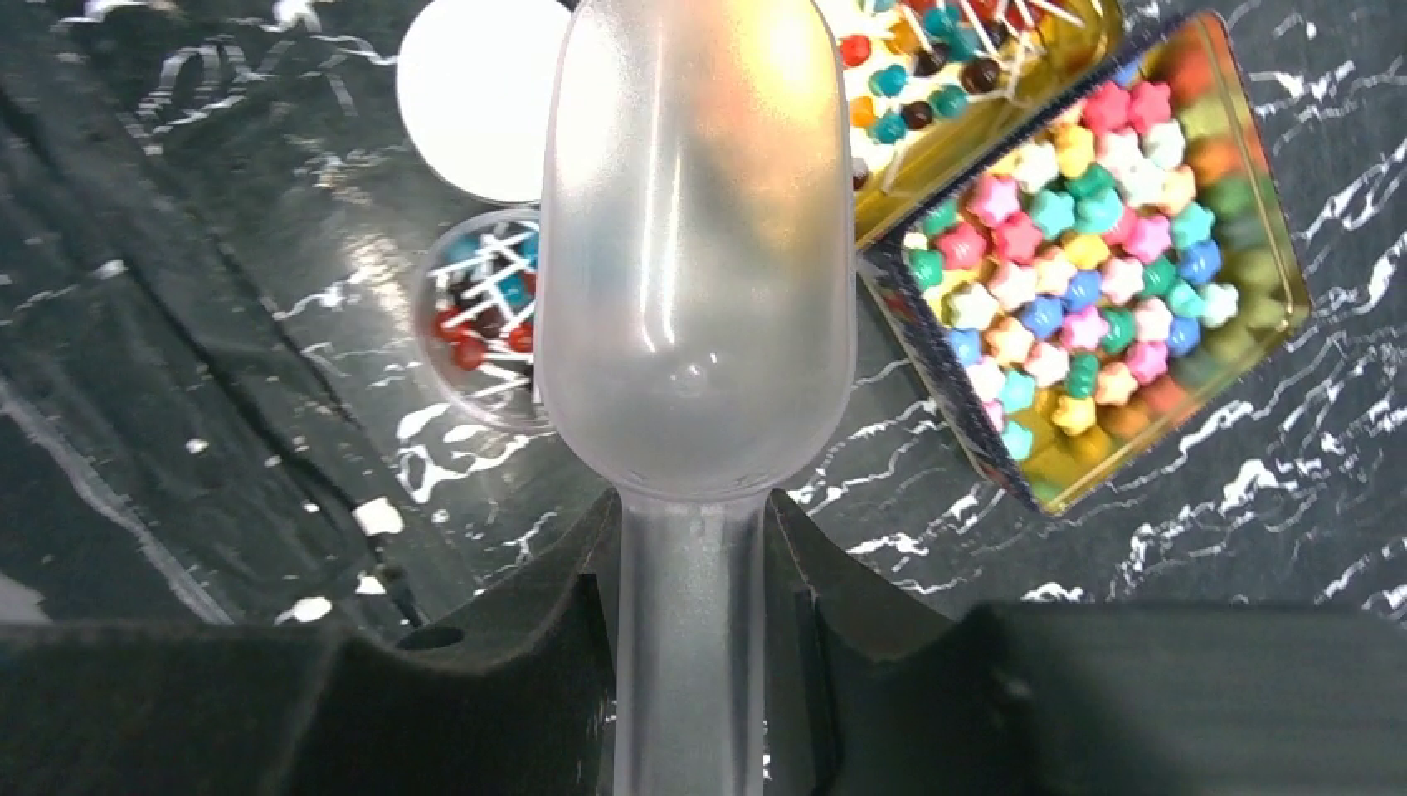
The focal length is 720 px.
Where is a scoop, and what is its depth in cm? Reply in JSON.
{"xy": [696, 257], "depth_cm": 11.2}
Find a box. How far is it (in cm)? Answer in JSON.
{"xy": [1180, 57], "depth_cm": 32.6}
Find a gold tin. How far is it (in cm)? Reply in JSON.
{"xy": [944, 150], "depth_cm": 32.6}
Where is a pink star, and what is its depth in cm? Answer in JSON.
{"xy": [994, 203], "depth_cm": 33.5}
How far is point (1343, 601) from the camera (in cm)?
49.6
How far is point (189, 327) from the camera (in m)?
0.300
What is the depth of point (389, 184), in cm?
29.4
